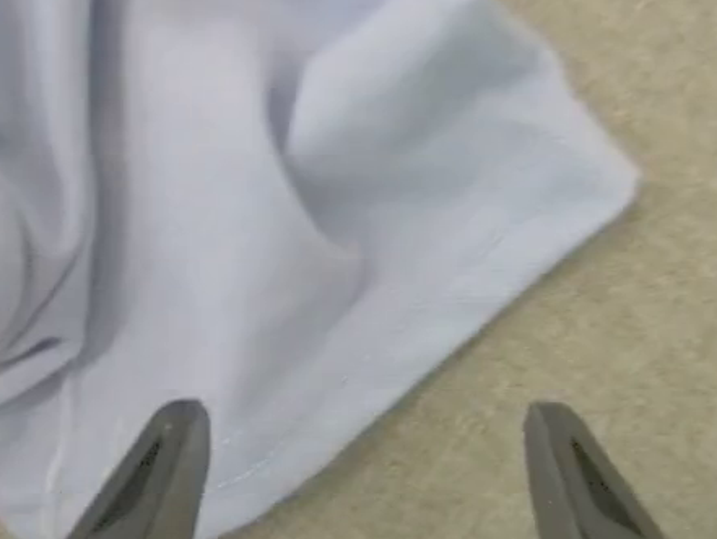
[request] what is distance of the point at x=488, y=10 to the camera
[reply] Around 0.171 meters.
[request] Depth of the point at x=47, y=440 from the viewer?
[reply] Around 0.172 meters.
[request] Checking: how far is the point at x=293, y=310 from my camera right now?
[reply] Around 0.167 meters.
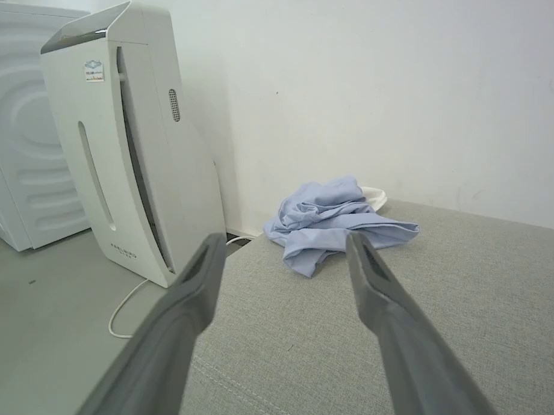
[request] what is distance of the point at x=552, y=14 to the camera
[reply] Around 0.485 meters.
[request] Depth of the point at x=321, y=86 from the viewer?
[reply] Around 0.808 meters.
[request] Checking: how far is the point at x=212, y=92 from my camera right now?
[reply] Around 1.062 meters.
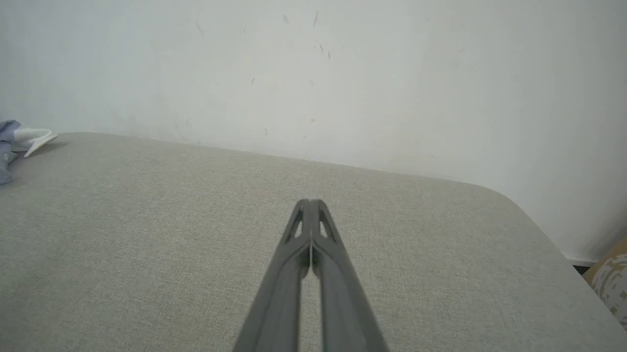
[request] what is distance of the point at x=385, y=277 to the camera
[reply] Around 0.271 meters.
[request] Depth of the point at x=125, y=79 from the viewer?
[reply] Around 0.631 meters.
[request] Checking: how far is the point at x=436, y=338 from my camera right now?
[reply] Around 0.224 meters.
